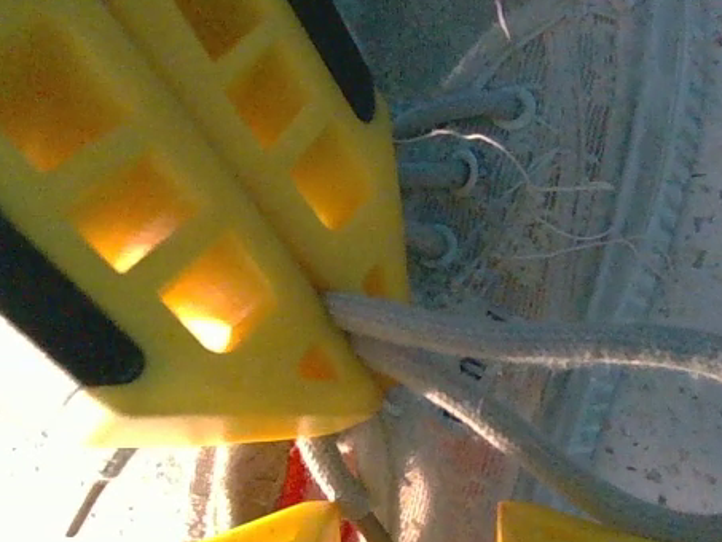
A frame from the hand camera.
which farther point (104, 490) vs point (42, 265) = point (104, 490)
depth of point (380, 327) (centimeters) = 7.3
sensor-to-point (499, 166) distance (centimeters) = 12.0
